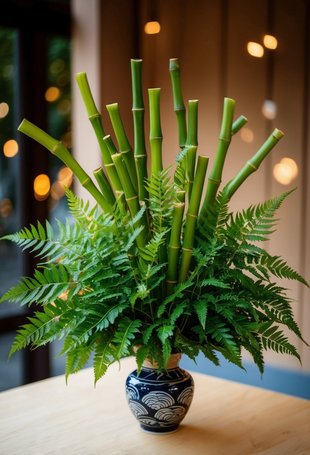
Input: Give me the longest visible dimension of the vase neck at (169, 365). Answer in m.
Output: 0.07 m
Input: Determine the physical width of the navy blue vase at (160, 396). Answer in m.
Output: 0.12 m
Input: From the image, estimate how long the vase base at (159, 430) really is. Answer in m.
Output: 0.07 m
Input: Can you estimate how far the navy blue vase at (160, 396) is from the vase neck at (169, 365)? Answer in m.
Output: 0.07 m
